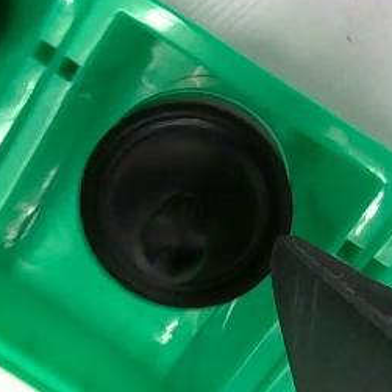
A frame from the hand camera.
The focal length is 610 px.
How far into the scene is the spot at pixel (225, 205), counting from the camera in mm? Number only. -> 167
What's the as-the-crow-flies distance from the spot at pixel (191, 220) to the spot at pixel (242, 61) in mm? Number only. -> 73
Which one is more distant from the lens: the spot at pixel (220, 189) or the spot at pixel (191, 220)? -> spot at pixel (220, 189)
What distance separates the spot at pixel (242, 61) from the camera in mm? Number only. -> 195
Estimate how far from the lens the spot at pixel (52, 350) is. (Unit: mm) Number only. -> 277
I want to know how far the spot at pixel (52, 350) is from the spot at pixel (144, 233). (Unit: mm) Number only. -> 160
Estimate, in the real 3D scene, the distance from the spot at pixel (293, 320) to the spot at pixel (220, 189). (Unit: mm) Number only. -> 43
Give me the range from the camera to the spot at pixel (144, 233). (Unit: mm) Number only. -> 140
